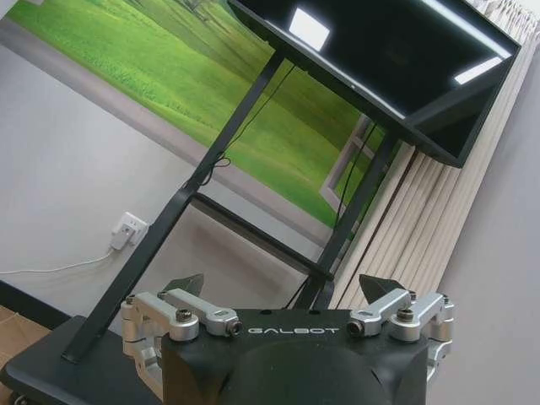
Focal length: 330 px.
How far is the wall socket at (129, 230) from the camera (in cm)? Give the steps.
True span ≈ 12.0 cm
Edges: (117, 249), (138, 219)
Span in pixels = √((138 - 117)² + (249 - 219)²) = 37 px
Depth = focal length · true span / span in pixels = 330 · 12.0 / 37 = 107.0 cm
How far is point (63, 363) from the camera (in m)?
0.745
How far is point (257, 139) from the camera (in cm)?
124.7
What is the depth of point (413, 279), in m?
1.198
